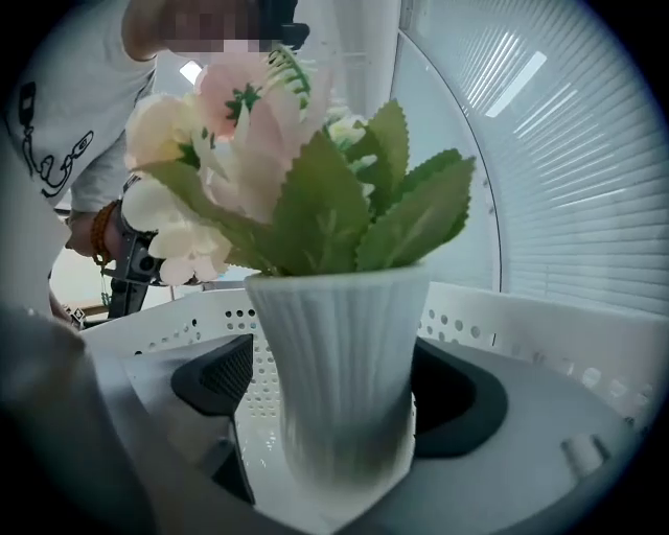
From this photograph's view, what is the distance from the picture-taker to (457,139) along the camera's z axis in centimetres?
47.4

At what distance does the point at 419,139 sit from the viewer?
75.1 cm

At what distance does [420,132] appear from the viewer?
71.4 centimetres

